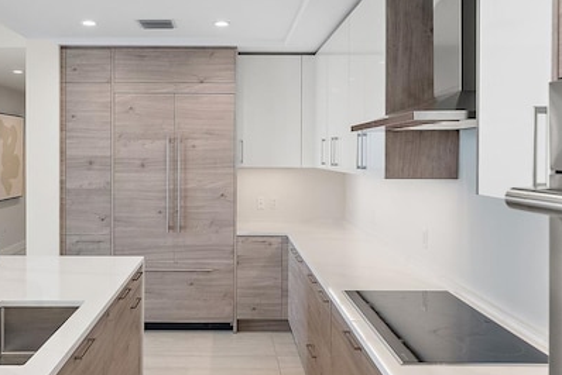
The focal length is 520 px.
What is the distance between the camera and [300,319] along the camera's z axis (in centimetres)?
365

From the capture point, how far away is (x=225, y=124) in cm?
435

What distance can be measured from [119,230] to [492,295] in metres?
2.99

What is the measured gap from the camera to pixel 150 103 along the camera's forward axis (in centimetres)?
425

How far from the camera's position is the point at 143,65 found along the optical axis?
423 cm

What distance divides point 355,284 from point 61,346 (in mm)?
1471

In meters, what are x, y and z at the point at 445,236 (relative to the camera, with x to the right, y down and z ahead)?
(0.84, 0.25, 2.80)

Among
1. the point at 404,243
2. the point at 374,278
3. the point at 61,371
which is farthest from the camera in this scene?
the point at 404,243

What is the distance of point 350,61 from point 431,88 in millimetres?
748

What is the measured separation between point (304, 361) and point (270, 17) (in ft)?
7.65

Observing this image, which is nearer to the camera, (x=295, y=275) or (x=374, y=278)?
(x=374, y=278)

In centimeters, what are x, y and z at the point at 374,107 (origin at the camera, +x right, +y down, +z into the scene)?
(46, -40, 260)

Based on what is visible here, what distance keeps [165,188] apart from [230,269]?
0.89 m

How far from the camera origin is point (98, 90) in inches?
165

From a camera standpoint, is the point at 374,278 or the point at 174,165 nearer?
the point at 374,278

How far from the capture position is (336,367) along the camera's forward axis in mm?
2389

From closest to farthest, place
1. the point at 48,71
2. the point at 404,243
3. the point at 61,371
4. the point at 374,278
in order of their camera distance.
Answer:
the point at 61,371
the point at 374,278
the point at 404,243
the point at 48,71

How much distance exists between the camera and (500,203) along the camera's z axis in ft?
7.43

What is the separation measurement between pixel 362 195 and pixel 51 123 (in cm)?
264

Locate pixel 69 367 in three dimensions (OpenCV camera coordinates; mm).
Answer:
(-690, 587, 1665)

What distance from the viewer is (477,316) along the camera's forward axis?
2.18 metres

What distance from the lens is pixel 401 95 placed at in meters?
2.43
